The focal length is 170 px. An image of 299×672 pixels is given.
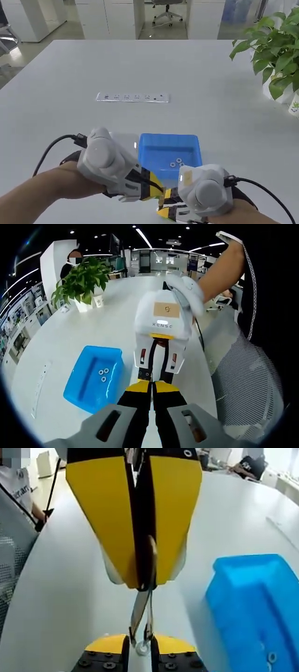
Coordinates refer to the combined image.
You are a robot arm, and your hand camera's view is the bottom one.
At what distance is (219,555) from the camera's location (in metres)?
0.245

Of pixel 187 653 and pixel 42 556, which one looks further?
pixel 42 556

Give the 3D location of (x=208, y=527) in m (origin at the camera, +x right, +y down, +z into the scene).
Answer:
(0.115, -0.062, 0.301)

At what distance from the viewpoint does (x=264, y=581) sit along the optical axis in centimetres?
19.6

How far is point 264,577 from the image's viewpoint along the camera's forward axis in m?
0.193

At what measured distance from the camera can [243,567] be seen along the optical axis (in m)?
0.168

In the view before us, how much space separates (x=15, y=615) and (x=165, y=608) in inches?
7.07

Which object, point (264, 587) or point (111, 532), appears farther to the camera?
point (264, 587)

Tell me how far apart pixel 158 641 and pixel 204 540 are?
0.214m

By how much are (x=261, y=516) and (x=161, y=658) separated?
0.484 m

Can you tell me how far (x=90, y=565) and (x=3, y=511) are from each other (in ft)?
0.597

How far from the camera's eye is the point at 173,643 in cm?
9.1

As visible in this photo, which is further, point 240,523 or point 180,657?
point 240,523

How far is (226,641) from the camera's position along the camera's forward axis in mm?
137

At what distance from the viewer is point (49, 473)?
3108 millimetres

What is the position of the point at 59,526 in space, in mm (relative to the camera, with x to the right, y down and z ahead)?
(-170, -64, 274)

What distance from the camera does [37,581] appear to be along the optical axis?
0.181 meters
